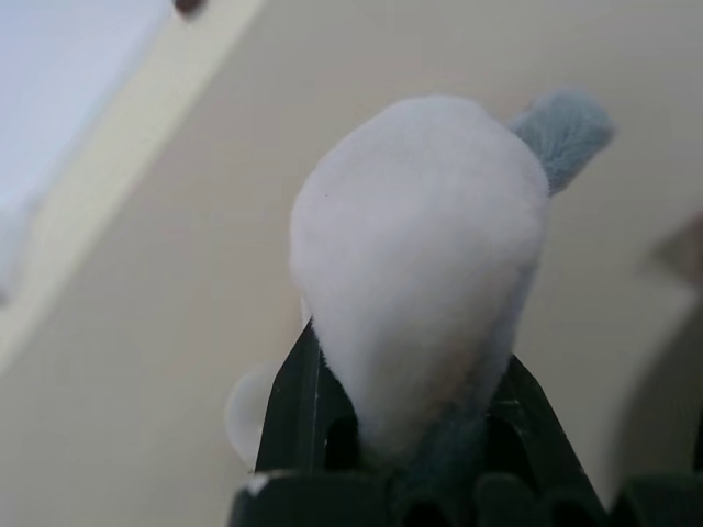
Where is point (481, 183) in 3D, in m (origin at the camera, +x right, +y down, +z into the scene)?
(0.018, -0.011, 0.061)

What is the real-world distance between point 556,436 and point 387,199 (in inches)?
1.69

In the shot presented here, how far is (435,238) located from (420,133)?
20 millimetres

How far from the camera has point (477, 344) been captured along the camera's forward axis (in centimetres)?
6.1

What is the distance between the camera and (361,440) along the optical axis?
64 mm

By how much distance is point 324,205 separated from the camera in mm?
68

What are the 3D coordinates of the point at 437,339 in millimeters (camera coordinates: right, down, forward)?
(12, 10, 58)

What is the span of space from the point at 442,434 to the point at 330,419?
1.7cm

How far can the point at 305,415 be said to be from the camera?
2.43 inches

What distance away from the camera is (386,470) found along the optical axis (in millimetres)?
64

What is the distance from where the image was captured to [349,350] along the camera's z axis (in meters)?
0.06

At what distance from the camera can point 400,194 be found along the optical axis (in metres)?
0.06

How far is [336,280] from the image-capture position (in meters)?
0.06

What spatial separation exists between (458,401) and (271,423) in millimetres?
27

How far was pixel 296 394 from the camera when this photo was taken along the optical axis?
0.217 ft

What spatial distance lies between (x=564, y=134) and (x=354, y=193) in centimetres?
4.3

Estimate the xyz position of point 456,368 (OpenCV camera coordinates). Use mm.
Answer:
(15, 14, 60)

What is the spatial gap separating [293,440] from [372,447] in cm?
1.2
